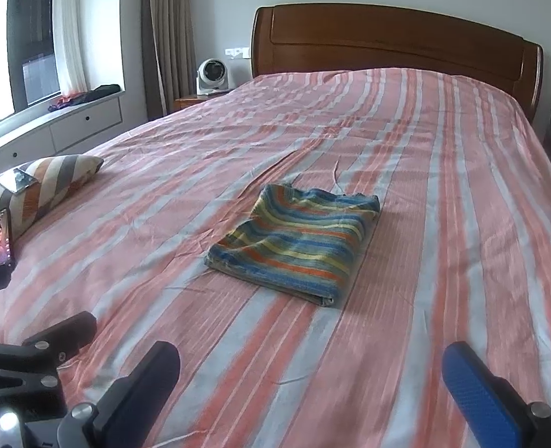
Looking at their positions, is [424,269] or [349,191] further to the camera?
[349,191]

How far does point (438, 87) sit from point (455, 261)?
122.2 cm

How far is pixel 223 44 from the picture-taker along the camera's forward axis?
214.0cm

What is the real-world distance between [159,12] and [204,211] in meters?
2.249

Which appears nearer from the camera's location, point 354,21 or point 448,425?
point 448,425

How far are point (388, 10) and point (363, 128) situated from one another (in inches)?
41.85

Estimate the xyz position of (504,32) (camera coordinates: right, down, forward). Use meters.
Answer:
(1.194, -1.111, 1.122)

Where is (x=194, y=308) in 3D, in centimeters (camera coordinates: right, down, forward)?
(-9.8, 9.8, 35.3)

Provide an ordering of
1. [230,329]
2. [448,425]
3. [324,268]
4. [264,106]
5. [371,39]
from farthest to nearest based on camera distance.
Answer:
[371,39], [264,106], [324,268], [230,329], [448,425]

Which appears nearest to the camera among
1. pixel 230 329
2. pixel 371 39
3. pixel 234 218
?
pixel 230 329

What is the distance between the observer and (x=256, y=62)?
1.935m

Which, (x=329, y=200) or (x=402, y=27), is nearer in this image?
(x=329, y=200)

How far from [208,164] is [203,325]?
46.5 centimetres

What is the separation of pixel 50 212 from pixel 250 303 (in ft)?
1.804

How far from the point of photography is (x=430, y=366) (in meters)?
0.269

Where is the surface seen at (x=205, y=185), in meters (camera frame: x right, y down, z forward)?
(-0.143, -0.079, 0.625)

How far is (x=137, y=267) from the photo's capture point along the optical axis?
1.367ft

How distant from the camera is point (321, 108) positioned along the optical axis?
1.217m

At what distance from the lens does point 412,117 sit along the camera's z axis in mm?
1154

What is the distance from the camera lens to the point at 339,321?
0.331 meters

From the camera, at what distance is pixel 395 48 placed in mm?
1461

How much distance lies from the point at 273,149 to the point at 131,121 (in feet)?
6.314

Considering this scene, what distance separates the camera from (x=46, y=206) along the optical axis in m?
0.572
